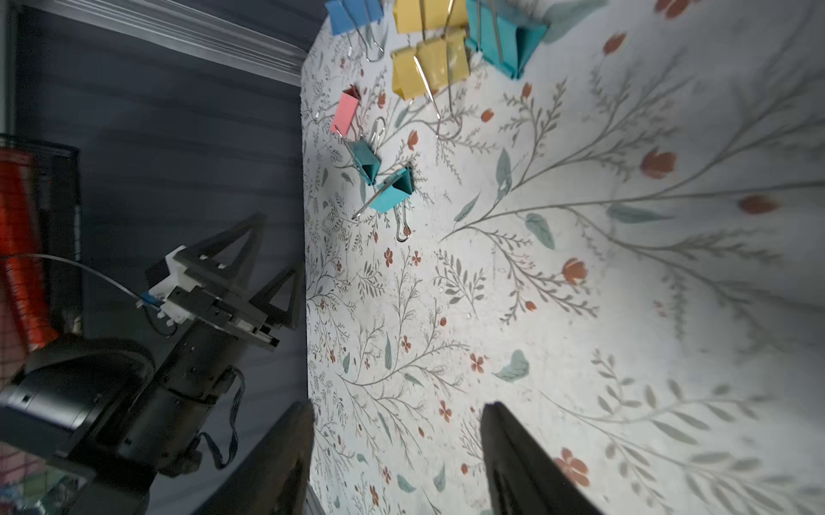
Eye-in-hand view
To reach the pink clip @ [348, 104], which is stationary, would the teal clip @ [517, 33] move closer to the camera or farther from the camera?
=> farther
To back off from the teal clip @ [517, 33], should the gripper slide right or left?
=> left
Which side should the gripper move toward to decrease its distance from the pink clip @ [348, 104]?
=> left
